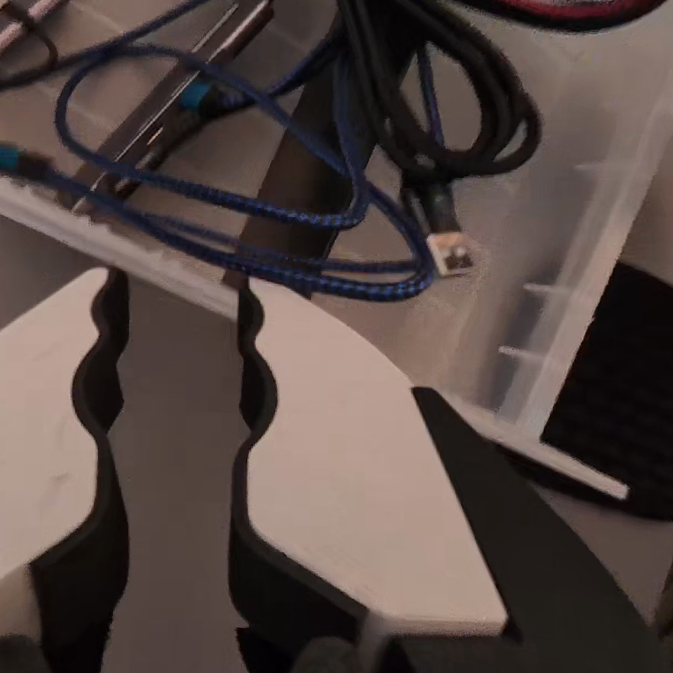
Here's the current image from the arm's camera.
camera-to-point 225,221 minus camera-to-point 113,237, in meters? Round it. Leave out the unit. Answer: 0.12
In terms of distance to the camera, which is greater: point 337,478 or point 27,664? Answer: point 337,478
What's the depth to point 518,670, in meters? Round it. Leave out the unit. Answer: 0.07
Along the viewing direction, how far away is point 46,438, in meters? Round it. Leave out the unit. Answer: 0.08
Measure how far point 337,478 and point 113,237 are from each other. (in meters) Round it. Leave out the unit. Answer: 0.09
